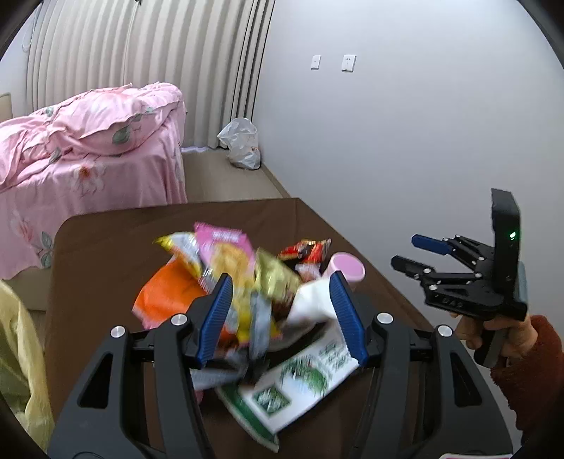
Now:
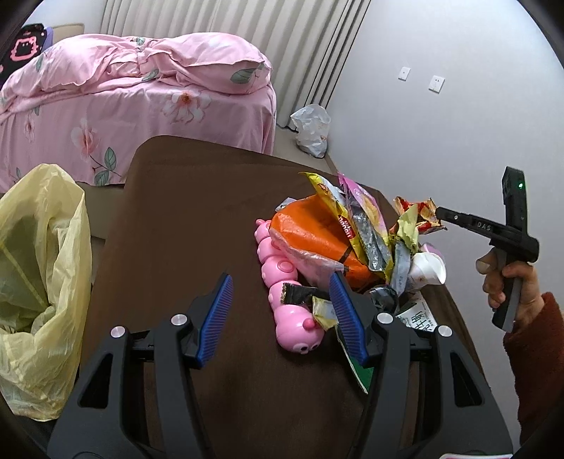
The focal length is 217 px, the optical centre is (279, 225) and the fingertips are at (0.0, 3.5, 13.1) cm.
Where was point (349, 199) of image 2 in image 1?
[200, 256]
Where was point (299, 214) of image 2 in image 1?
[165, 281]
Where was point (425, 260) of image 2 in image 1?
[309, 297]
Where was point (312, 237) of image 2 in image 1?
[172, 304]
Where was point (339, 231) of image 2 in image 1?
[199, 290]
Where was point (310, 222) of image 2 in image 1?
[174, 287]
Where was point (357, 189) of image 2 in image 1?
[210, 241]
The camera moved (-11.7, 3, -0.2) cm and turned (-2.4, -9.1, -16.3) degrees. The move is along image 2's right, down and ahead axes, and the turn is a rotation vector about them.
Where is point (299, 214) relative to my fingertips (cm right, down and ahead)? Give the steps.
Same point in image 1: (165, 281)
Lens distortion: too large to triangulate
Depth by eye ≈ 21.6 cm
Right of the camera = (x − centre x) × depth / focal length = (299 − 279) × 21.6 / 217 = 2.0 cm
Down from the camera = (y − centre y) × depth / focal length = (214 − 225) × 21.6 / 217 = -1.1 cm
Offset = (right, down, depth) − fingertips = (2.0, -1.1, 21.6) − (0.0, 3.5, 13.1) = (2.0, -4.6, 8.5) cm
Would closing now pinch that exact spot? no
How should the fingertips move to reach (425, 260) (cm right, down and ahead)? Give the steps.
Same point in image 1: (309, 297)
Lens distortion: too large to triangulate
Depth by eye ≈ 18.5 cm
Right of the camera ≈ 15.2 cm
Down from the camera ≈ 3.6 cm
Offset = (right, down, depth) − fingertips = (15.2, 3.6, 18.5) − (0.0, 3.5, 13.1) = (15.2, 0.1, 5.4) cm
Would closing now pinch that exact spot? no
